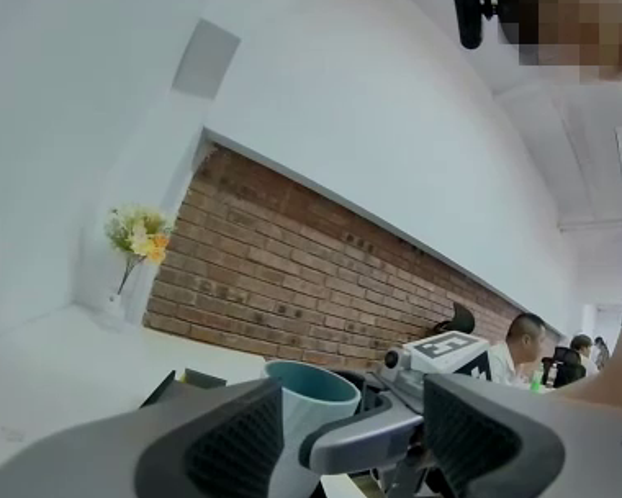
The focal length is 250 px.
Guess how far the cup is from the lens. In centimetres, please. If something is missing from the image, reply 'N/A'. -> 13.6 cm.
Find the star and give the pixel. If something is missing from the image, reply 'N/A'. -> N/A
